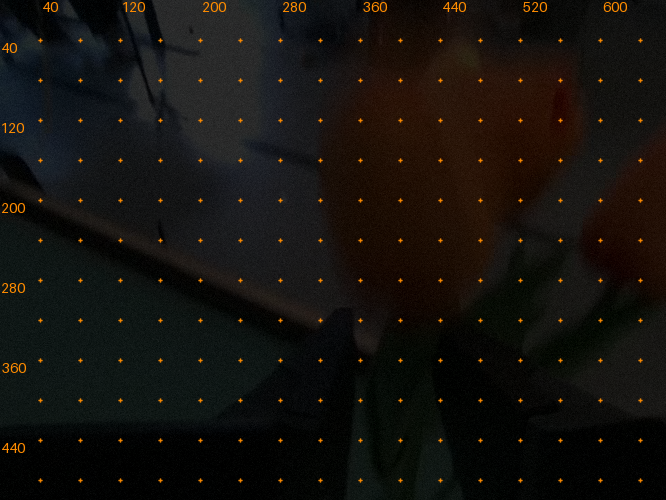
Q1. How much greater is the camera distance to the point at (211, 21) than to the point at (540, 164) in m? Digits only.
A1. 3.4

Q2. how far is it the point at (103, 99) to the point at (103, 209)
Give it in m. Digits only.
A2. 1.0

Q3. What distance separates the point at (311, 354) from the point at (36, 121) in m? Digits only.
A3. 3.0

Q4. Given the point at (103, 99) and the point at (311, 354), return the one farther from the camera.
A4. point at (103, 99)

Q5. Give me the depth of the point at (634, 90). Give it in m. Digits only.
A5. 2.7

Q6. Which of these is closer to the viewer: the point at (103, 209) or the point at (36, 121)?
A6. point at (103, 209)

